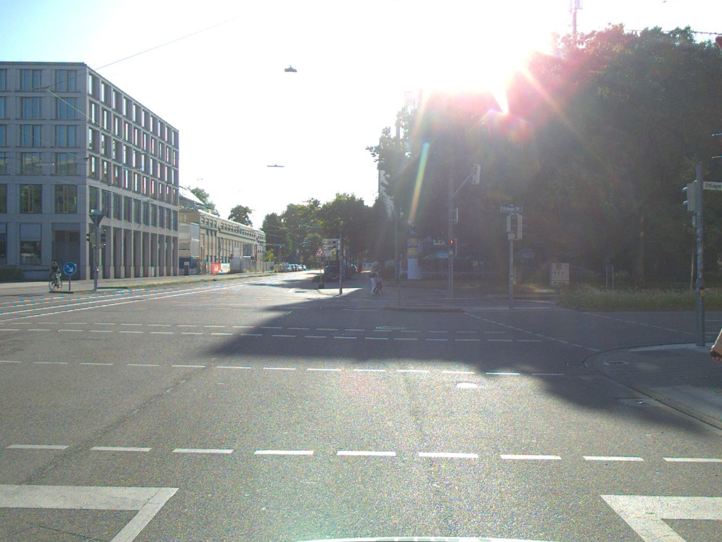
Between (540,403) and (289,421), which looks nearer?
(289,421)

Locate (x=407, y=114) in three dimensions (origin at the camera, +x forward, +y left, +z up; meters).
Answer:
(50.90, -3.23, 10.42)

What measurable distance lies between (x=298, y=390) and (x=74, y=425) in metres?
2.95

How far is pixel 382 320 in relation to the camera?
20.7 meters

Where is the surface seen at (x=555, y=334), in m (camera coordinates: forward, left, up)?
(17.29, -4.67, -1.45)

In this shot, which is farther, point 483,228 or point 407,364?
point 483,228

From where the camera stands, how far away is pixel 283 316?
21797 mm

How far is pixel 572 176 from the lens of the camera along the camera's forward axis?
4141 centimetres

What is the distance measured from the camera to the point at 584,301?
2423cm

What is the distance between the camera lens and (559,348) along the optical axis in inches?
579

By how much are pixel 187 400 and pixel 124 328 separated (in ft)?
31.8

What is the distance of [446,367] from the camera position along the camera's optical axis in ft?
38.6

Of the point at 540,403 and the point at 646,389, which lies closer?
the point at 540,403

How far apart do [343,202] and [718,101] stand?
136 ft

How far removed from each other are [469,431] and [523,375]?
397cm

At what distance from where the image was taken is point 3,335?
51.7 ft

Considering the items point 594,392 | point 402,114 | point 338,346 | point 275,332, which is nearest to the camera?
point 594,392

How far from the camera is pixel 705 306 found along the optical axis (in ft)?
78.0

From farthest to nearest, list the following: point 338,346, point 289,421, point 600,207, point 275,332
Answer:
1. point 600,207
2. point 275,332
3. point 338,346
4. point 289,421

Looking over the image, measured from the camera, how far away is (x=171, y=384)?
31.9 ft

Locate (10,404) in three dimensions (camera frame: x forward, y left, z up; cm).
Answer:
(818, 384, -139)

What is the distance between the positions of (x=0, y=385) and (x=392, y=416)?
5.18m

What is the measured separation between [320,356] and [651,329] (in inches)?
380
